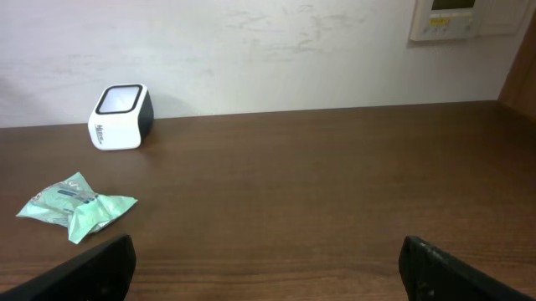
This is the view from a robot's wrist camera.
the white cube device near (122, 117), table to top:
8.8 cm
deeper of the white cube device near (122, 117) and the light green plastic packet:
The white cube device
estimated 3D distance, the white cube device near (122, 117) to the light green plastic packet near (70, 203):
20.1 cm
